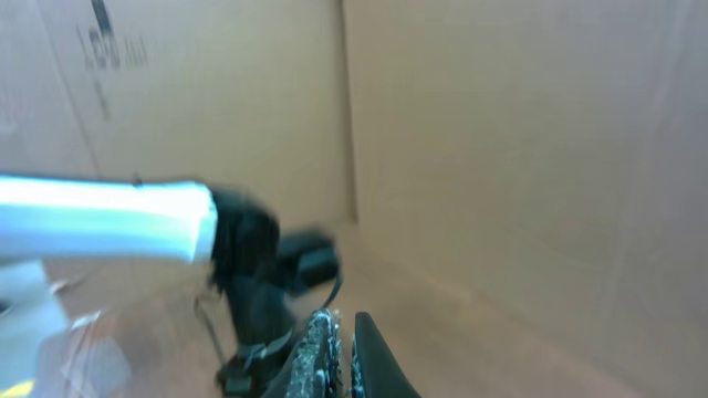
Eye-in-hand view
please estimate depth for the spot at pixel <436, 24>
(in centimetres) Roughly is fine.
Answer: 67 cm
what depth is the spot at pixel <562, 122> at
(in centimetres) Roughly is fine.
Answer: 54 cm
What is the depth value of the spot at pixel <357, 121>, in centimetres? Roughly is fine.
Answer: 97 cm
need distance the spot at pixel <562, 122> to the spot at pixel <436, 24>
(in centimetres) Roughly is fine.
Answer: 30 cm
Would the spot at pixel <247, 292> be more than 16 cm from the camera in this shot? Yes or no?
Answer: yes
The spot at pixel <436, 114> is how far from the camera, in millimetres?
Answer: 735 mm
